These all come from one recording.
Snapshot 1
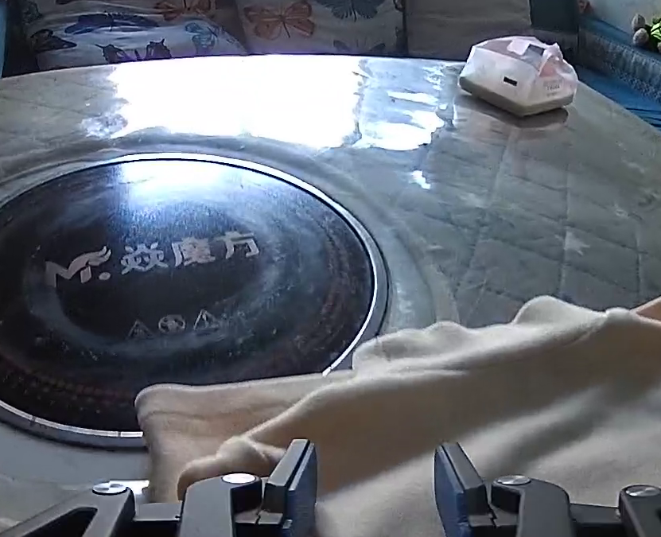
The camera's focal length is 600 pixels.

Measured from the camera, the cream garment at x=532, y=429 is 19.1 centimetres away.
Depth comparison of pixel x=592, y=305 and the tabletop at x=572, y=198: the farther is the tabletop at x=572, y=198.
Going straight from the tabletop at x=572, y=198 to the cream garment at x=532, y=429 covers 27.6 centimetres.
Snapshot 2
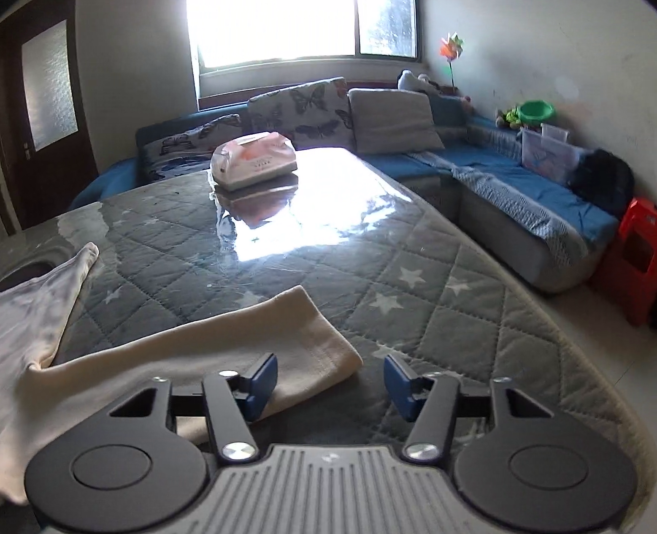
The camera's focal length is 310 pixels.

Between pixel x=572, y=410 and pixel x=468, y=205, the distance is 154.5 centimetres.
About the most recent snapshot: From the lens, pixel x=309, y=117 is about 171.8 centimetres away.
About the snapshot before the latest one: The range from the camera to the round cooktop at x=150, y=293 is 27.5 centimetres.
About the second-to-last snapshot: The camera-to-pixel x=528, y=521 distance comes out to 8.2 centimetres.
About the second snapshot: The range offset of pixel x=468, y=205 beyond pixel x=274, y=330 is 132.9 centimetres.
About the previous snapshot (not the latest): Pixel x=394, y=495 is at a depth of 16.0 centimetres.
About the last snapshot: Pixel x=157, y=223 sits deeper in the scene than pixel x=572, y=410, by 24.3 centimetres.
